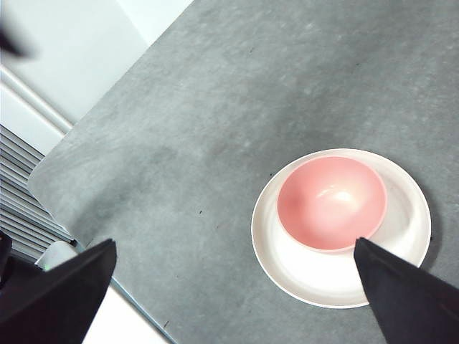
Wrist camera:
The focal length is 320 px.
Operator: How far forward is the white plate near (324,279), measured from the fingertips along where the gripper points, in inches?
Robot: 7.6
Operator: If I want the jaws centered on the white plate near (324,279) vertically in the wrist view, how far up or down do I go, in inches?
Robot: down 6.9
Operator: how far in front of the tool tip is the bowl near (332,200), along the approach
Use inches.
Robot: 10.9
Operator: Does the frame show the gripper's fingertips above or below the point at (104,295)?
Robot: above
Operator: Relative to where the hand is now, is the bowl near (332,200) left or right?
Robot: right
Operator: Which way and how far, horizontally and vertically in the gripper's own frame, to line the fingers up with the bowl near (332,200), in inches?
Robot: right 5.0, down 4.6
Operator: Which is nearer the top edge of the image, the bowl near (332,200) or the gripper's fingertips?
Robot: the bowl near (332,200)
